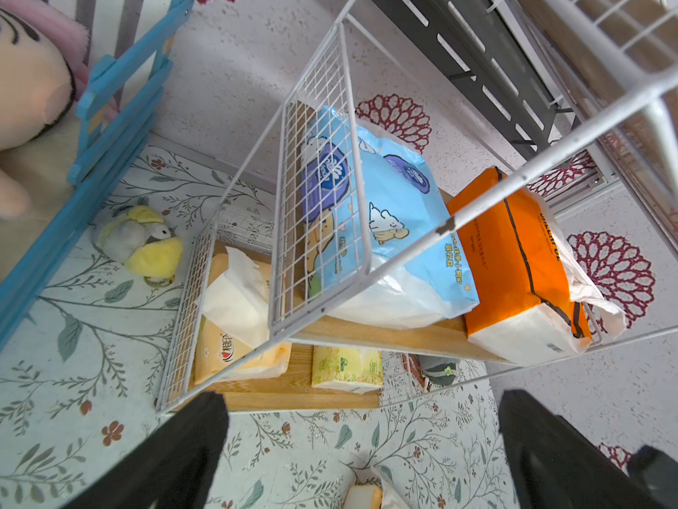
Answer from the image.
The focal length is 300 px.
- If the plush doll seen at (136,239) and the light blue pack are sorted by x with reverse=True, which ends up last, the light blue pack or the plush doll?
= the plush doll
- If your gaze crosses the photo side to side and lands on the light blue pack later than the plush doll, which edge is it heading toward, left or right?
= right
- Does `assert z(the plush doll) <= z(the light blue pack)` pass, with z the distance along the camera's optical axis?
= no
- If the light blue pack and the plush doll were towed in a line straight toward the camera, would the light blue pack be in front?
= yes
